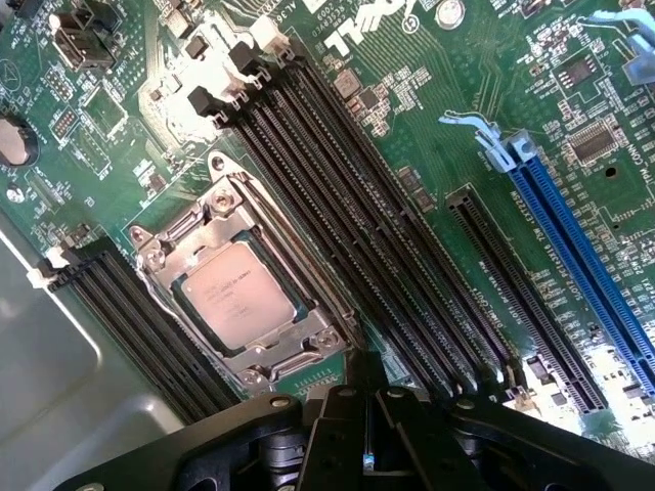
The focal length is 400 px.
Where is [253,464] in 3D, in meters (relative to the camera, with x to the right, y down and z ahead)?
(-0.018, 0.052, 0.097)

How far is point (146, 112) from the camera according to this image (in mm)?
156

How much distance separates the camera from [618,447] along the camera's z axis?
0.150 metres

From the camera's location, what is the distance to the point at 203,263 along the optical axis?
0.164 meters

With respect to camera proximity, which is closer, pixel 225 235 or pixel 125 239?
pixel 225 235

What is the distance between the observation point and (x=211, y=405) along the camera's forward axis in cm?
20.2

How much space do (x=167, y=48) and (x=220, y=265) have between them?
0.082 m

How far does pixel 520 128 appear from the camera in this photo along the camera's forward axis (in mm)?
121

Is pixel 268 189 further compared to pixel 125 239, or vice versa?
pixel 125 239

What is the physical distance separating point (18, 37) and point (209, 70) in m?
0.087

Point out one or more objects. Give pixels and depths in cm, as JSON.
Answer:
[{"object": "cpu cover", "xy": [198, 247], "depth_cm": 16.2}, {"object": "green motherboard", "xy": [431, 153], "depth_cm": 13.1}]

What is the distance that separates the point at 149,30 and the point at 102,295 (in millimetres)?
121

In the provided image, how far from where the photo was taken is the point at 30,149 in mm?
174

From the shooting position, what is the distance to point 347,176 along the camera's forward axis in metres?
0.136

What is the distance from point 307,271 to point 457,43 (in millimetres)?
92

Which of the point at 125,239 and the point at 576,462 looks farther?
the point at 125,239

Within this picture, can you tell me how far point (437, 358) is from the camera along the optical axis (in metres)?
0.153

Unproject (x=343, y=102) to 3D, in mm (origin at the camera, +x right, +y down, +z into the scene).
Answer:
(5, -49, 132)
